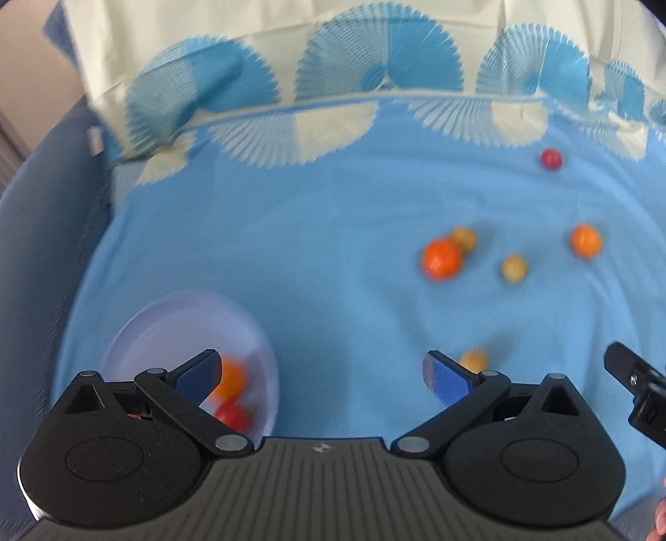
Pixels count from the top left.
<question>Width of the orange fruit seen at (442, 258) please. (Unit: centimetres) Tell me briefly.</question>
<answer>4 cm wide.</answer>
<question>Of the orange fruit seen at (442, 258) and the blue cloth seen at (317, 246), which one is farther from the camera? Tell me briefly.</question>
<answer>The blue cloth is further.</answer>
